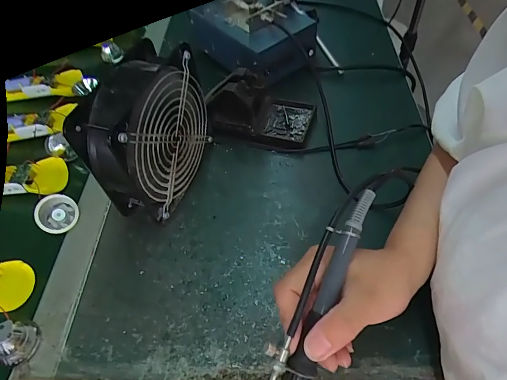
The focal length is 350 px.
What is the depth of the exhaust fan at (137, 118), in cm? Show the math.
Endpoints: (79, 157), (190, 46)
Physical size: about 16.0 cm
Size in pixels = sqrt((190 - 79)^2 + (157 - 46)^2) = 157 px
Distance from the camera = focal length * physical size / size in pixels = 350 * 16.0 / 157 = 35.7 cm
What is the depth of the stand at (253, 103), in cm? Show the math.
Endpoints: (206, 94), (311, 121)
Physical size: about 14.1 cm
Size in pixels = sqrt((311 - 206)^2 + (121 - 94)^2) = 108 px
Distance from the camera = focal length * physical size / size in pixels = 350 * 14.1 / 108 = 45.7 cm
